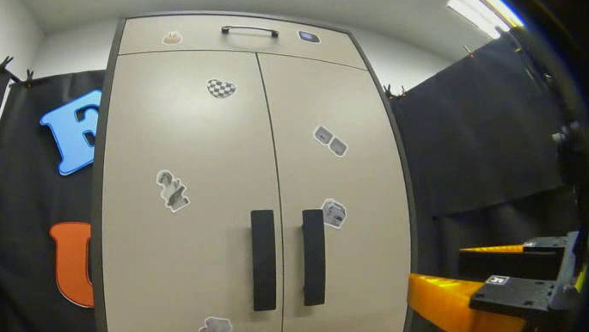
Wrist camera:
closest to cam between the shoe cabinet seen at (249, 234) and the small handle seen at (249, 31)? the shoe cabinet
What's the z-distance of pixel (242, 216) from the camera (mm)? 347 mm
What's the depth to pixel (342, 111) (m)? 0.481 m
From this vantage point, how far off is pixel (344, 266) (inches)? 15.0 in
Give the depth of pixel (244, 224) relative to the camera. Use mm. 344 mm
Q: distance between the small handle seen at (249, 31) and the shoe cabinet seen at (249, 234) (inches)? 17.2 in
